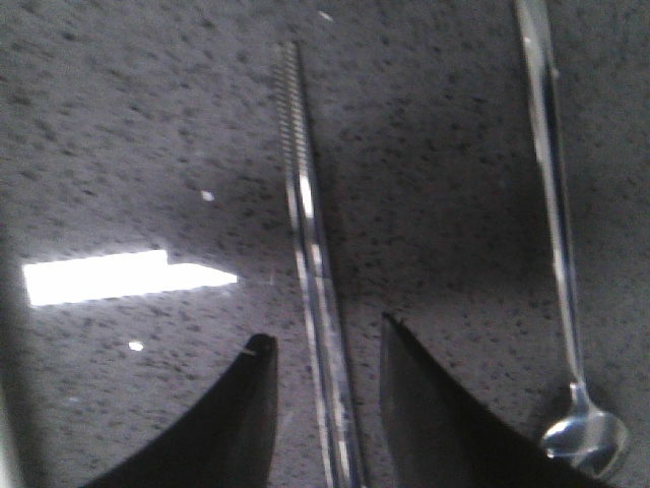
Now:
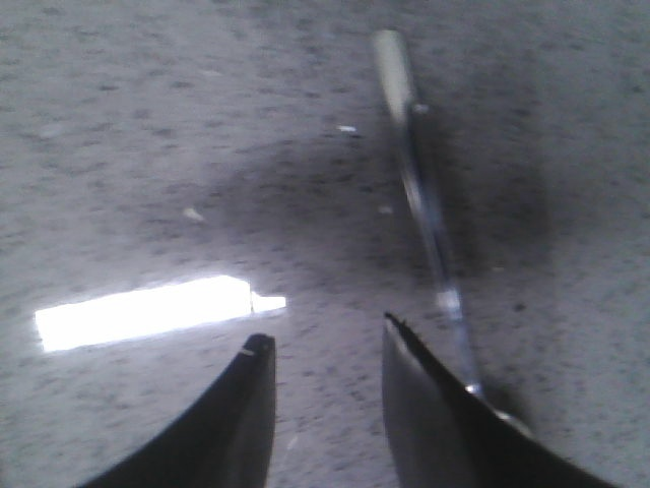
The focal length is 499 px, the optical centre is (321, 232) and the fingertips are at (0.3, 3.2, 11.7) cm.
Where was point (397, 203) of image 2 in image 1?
[517, 178]
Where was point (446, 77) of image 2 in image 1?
[587, 42]
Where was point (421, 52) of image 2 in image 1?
[563, 10]
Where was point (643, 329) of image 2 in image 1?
out of view
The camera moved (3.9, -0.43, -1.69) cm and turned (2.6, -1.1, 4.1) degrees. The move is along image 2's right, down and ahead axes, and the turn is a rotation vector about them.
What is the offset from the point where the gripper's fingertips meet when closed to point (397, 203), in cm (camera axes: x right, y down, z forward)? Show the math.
In image 1: (517, 178)
Lens distortion: small
Without the rotation = (517, 178) rotated by (-2.6, 1.1, -4.1) degrees = (524, 186)
Shift in x = 524 - 397 = 127 px
Pixels from centre = 524 - 321 = 203 px
Depth = (focal length * move right - pixels from centre * move ahead) / shift = (499 * 3.9 - 203 * (-1.69)) / 127 = (1946.1 - (-343.07)) / 127 = 2289.17 / 127 = 18.0 cm
Right of the camera = (x - centre x) * depth / focal length = (397 - 321) * 18.0 / 499 = 2.7 cm
Down from the camera = (y - centre y) * depth / focal length = (203 - 232) * 18.0 / 499 = -1.0 cm
From the fingertips = (right, down, depth) - fingertips = (2.7, -1.0, 18.0) - (0.3, 3.2, 11.7) = (2.4, -4.2, 6.3) cm
Would the fingertips close on that exact spot? no
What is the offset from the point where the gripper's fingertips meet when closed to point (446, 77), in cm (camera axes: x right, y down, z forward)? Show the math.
In image 1: (587, 42)
Lens distortion: small
Without the rotation = (587, 42) rotated by (-2.6, 1.1, -4.1) degrees = (581, 47)
Shift in x = 581 - 446 = 135 px
Pixels from centre = 581 - 321 = 260 px
Depth = (focal length * move right - pixels from centre * move ahead) / shift = (499 * 3.9 - 260 * (-1.69)) / 135 = (1946.1 - (-439.4)) / 135 = 2385.5 / 135 = 17.7 cm
Right of the camera = (x - centre x) * depth / focal length = (446 - 321) * 17.7 / 499 = 4.4 cm
Down from the camera = (y - centre y) * depth / focal length = (77 - 232) * 17.7 / 499 = -5.5 cm
From the fingertips = (right, down, depth) - fingertips = (4.4, -5.5, 17.7) - (0.3, 3.2, 11.7) = (4.1, -8.7, 6.0) cm
Would the fingertips close on that exact spot? no
